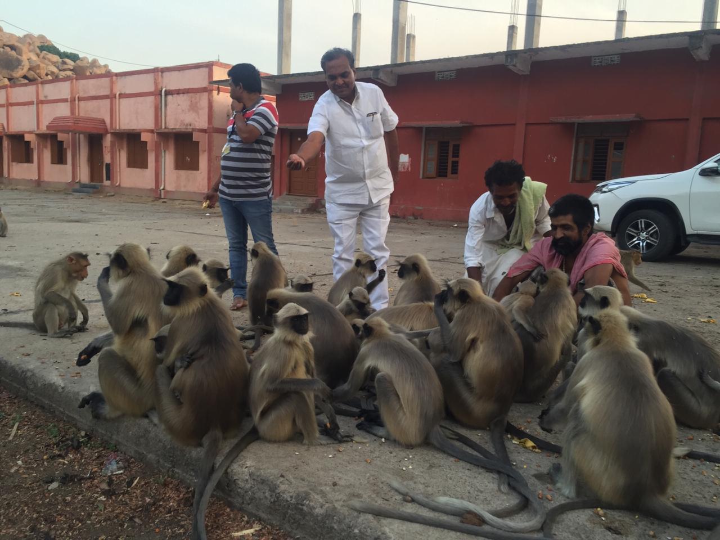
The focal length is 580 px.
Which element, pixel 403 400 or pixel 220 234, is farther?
pixel 220 234

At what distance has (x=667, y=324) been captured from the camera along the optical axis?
2.96 m

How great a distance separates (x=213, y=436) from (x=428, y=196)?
48.0 ft

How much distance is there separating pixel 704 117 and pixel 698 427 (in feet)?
37.9

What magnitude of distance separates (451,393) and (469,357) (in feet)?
0.66

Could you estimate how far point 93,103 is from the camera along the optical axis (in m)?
26.8

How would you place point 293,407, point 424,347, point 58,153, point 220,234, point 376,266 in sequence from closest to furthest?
point 293,407, point 424,347, point 376,266, point 220,234, point 58,153

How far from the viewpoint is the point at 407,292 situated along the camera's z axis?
4.22 m

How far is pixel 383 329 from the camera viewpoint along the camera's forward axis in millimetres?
2941

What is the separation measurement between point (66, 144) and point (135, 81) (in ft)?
20.5

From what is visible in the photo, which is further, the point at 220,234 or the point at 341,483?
the point at 220,234

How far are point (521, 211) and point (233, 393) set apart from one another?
299cm

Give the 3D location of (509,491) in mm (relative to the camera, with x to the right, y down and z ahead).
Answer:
(586, 869, 2262)

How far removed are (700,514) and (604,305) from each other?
0.87 meters

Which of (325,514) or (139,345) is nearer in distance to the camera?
(325,514)

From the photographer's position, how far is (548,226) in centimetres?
484

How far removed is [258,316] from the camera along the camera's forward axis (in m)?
4.50

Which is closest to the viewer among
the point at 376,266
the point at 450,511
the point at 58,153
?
the point at 450,511

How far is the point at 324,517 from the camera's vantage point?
6.95 feet

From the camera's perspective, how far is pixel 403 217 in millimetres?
17203

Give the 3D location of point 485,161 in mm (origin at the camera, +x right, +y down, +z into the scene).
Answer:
(3348, -2911, 15406)

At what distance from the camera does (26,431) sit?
315cm

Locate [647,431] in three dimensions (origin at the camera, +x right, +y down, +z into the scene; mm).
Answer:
(1013, 569, 2027)
